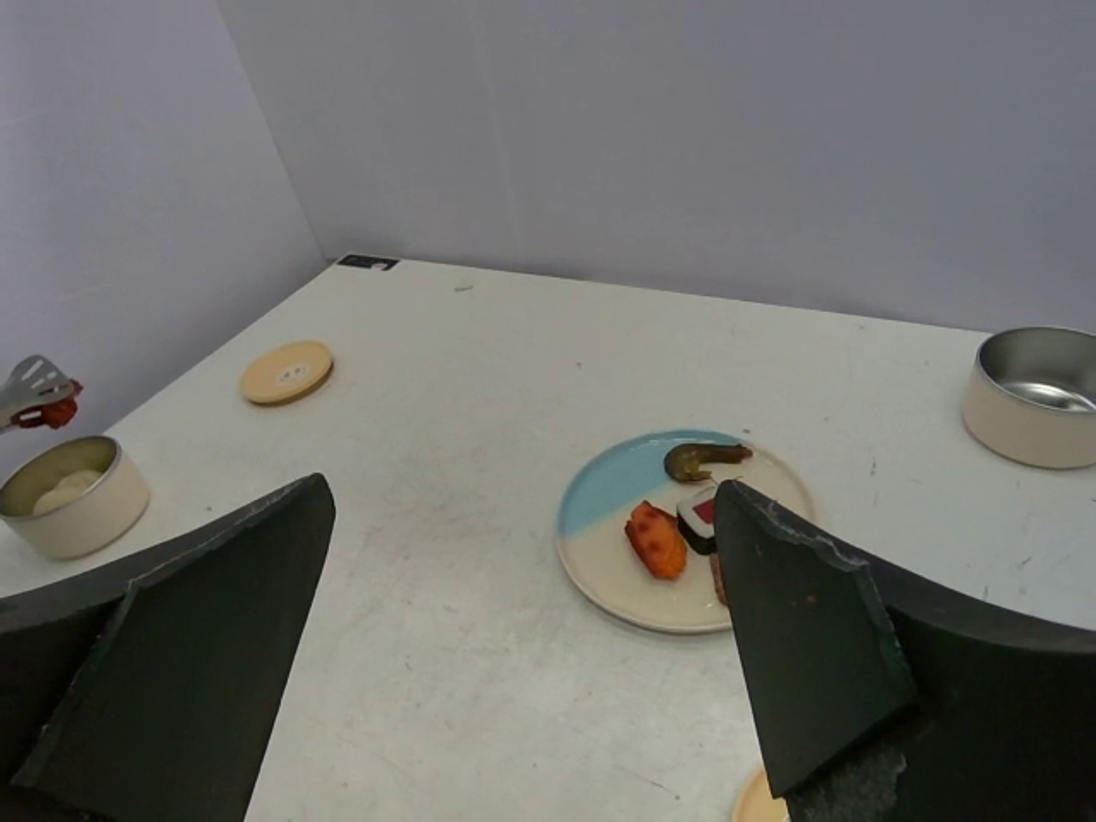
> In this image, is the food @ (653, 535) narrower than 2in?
Yes.
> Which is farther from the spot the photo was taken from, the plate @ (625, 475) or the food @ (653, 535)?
The plate.
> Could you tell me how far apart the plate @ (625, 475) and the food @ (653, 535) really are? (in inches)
Roughly 3.6in.
